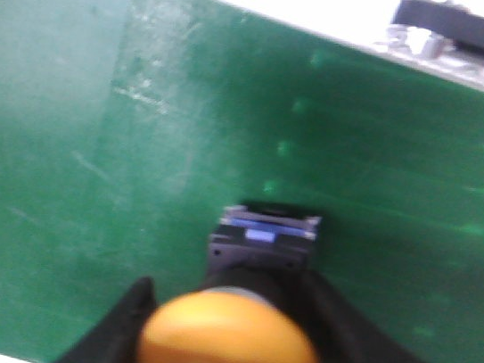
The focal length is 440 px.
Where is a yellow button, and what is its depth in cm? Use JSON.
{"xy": [219, 353], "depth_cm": 7.9}
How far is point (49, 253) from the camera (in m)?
0.162
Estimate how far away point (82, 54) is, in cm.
14.4
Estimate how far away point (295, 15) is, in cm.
20.0
